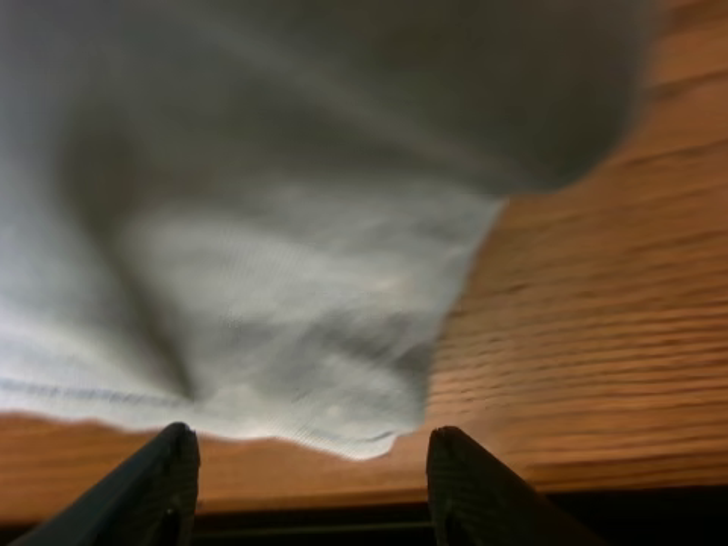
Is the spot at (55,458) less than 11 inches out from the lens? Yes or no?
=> Yes.
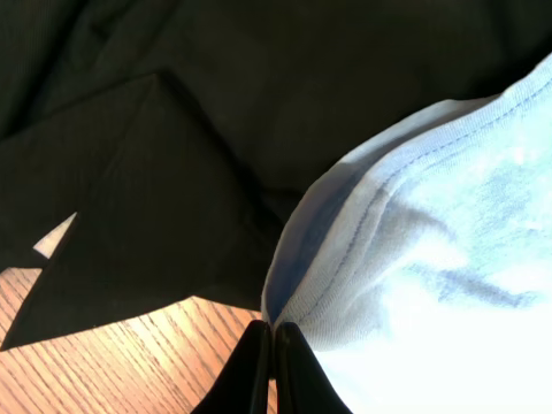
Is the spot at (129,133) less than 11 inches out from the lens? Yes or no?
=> Yes.
